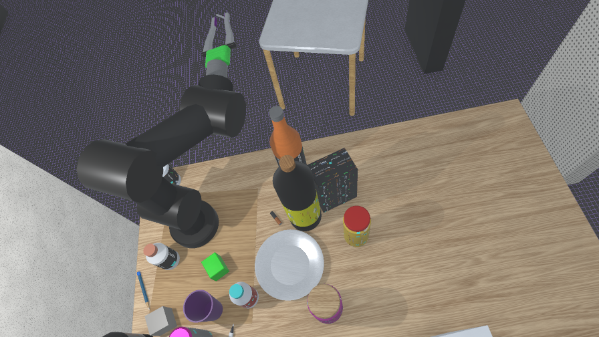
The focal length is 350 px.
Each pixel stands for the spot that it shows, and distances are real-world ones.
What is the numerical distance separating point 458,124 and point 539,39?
134.1cm

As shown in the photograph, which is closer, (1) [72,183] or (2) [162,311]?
(2) [162,311]

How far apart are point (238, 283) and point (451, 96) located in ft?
4.929

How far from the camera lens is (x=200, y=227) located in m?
0.931

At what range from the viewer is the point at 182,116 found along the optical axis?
2.336ft

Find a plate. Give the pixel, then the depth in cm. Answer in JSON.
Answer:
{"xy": [289, 265], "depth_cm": 89.5}

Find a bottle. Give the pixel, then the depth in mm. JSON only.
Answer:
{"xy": [161, 256], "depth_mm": 867}

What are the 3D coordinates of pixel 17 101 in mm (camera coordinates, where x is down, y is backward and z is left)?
(-426, -2221, 1787)

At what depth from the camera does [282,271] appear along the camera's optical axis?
0.890 m

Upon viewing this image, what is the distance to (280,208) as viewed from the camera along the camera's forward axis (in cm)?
97.5

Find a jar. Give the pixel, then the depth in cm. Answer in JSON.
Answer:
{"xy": [325, 303], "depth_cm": 72.7}

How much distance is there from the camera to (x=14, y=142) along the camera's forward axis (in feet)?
6.776

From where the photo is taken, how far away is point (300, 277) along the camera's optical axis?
878 millimetres

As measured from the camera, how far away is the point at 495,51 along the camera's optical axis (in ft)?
6.243

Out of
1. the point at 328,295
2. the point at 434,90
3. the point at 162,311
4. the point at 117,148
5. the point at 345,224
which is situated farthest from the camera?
the point at 434,90

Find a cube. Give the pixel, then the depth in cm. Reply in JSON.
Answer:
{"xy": [160, 321], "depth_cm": 83.1}

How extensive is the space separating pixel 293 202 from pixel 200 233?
12.89 inches

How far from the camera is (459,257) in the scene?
854mm

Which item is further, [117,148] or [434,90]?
[434,90]

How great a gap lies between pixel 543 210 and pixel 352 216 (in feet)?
1.634

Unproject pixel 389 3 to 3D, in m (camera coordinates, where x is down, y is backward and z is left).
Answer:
(-1.032, -2.184, -0.561)
